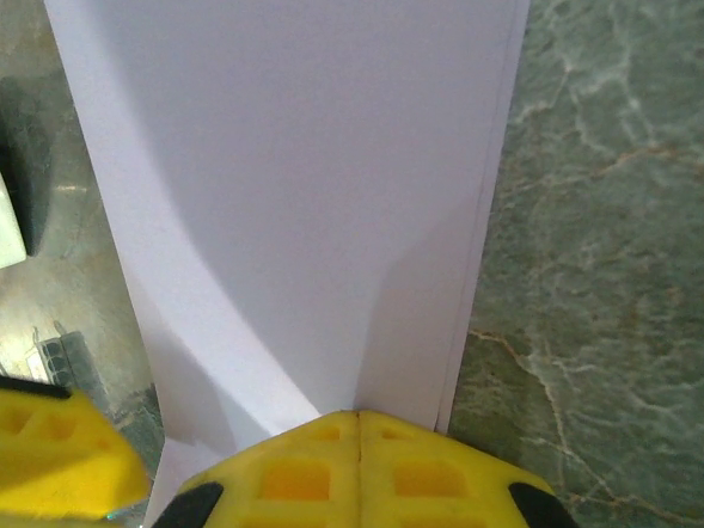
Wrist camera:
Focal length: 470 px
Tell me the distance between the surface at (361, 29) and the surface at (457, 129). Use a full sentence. Going straight from the surface at (361, 29) to the surface at (457, 129) covers 2.2cm.
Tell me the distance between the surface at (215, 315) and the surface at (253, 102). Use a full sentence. Going straight from the surface at (215, 315) to the surface at (253, 102) covers 5.7cm.
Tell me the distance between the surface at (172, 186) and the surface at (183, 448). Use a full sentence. Going straight from the surface at (172, 186) to the surface at (183, 448) covers 9.1cm.
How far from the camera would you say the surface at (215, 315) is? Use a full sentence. From the lens, the surface at (215, 315) is about 12.1cm away.
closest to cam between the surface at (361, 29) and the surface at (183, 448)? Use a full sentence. The nearer to the camera, of the surface at (361, 29) and the surface at (183, 448), is the surface at (361, 29).
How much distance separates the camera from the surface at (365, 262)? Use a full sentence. The camera is separated from the surface at (365, 262) by 8.1cm.
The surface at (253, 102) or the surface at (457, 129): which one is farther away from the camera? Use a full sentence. As for the surface at (253, 102) and the surface at (457, 129), the farther away is the surface at (253, 102).
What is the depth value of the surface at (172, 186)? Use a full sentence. The camera depth at the surface at (172, 186) is 11.9cm.
